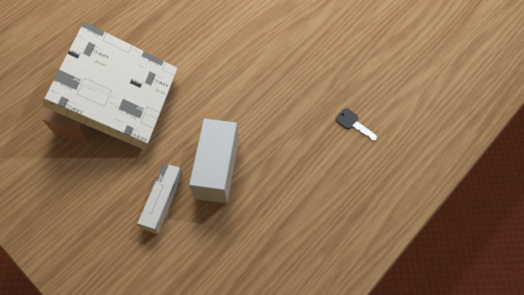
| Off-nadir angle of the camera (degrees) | 25° |
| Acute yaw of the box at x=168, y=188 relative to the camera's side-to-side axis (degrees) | 73° |
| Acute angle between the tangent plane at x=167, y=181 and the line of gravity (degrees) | 90° |
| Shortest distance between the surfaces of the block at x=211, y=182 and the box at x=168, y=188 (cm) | 1.9 centimeters |
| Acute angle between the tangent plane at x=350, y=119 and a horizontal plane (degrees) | 0° |
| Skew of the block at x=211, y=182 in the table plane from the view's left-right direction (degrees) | 82° |
